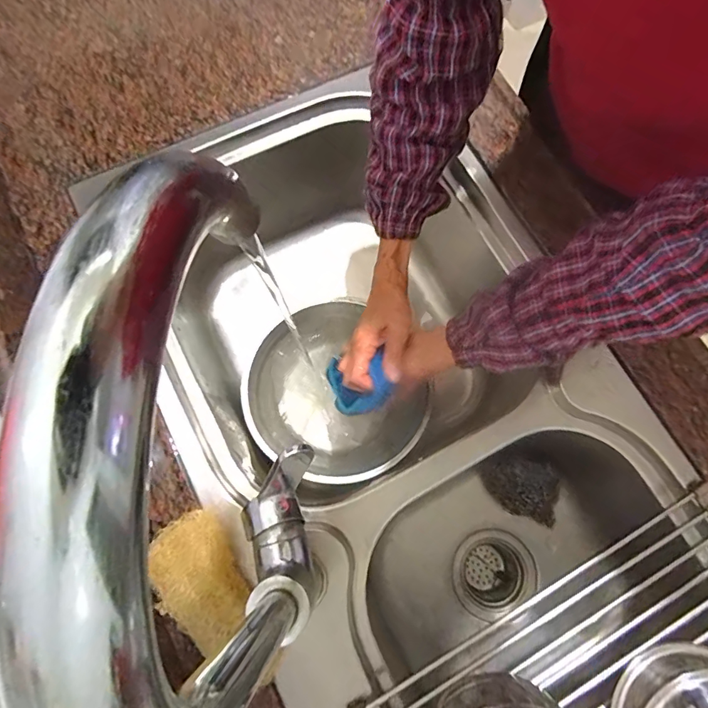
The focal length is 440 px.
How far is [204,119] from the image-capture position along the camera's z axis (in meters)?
0.51

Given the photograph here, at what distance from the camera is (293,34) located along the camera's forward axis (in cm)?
54.6

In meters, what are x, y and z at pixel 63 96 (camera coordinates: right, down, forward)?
(-0.333, -0.296, 0.519)

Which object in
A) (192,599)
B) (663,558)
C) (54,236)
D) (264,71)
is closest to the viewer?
(192,599)

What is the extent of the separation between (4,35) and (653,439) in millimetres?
856

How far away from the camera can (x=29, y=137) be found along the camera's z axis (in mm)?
505

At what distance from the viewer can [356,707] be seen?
1.167 ft

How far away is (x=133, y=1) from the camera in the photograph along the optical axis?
556 mm

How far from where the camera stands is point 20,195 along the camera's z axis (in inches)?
19.14

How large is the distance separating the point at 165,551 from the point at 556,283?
15.06 inches

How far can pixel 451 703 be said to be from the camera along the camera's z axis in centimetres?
34.3

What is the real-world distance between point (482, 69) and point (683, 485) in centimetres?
41.9

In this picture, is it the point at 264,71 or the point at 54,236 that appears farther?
the point at 264,71

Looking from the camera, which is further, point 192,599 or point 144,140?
point 144,140

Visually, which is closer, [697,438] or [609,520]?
[697,438]

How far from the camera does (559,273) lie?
1.177ft

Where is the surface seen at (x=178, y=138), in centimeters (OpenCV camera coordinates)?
(-19.7, -24.4, 50.6)

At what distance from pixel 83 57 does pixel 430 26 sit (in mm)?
437

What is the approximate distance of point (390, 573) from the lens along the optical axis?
582mm

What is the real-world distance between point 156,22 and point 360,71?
0.853 feet

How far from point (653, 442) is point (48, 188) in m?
0.68

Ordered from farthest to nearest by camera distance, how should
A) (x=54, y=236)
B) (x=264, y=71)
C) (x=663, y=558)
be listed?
(x=264, y=71), (x=54, y=236), (x=663, y=558)

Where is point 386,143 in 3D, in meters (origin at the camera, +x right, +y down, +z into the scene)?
(0.031, -0.196, 0.410)
